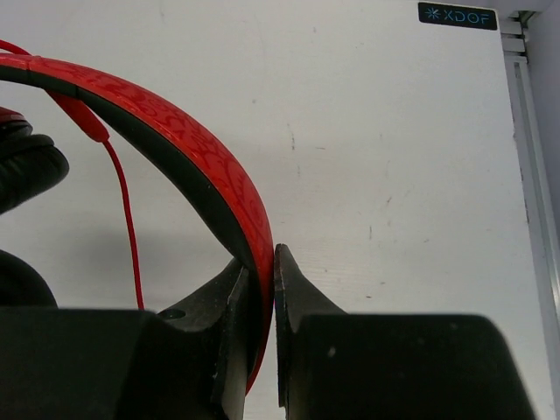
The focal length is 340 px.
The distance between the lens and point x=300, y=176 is 0.387 m.
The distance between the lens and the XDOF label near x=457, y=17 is 0.462 m.
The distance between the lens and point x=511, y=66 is 0.465 m.
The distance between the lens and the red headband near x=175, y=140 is 0.102 m.
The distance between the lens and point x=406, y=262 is 0.371 m.
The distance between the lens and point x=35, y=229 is 0.350 m.
